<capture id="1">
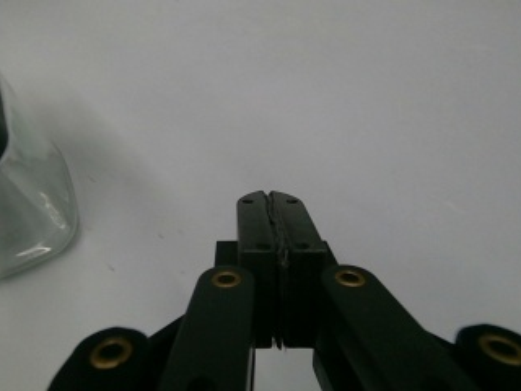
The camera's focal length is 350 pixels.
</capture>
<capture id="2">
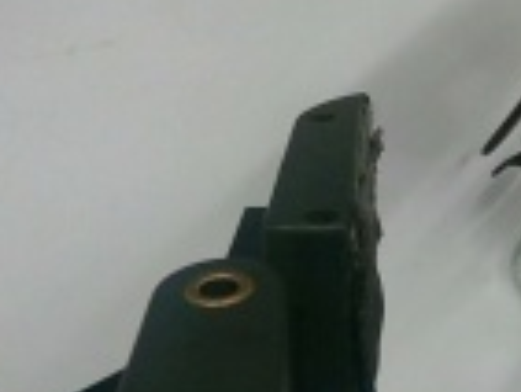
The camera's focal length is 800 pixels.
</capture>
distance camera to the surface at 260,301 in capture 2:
7.4 centimeters
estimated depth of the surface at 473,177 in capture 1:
19.6 centimeters
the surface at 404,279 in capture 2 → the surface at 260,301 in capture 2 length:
22.6 centimeters
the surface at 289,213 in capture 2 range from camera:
8.3 centimeters
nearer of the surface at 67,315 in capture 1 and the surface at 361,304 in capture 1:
the surface at 361,304 in capture 1
